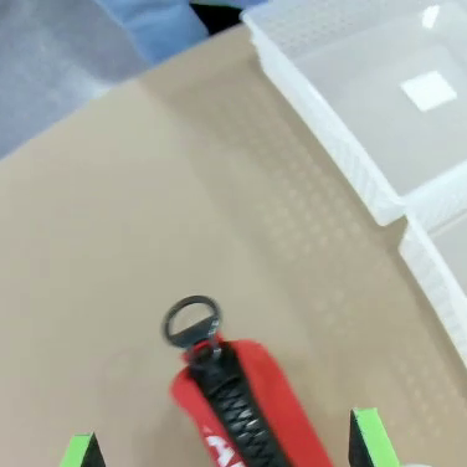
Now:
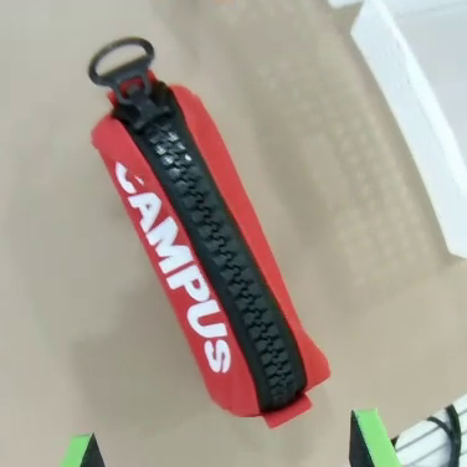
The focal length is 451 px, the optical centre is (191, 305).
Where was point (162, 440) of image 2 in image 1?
out of view
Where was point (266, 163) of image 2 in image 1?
[329, 394]
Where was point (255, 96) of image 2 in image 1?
[315, 330]
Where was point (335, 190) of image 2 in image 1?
[394, 411]
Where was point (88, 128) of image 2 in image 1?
[166, 368]
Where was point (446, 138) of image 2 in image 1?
out of view
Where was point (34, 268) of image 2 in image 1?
out of view
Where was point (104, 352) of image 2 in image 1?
out of view
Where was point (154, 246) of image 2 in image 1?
out of view
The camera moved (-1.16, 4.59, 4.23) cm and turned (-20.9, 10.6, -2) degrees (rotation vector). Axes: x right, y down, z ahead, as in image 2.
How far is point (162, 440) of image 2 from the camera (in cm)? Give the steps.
In image 1: out of view, so can't triangulate
Depth by eye ~ 34.2 cm
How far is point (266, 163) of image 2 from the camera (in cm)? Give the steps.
In image 1: (329, 394)
Lens distortion: too large to triangulate
Depth by eye ~ 30.8 cm
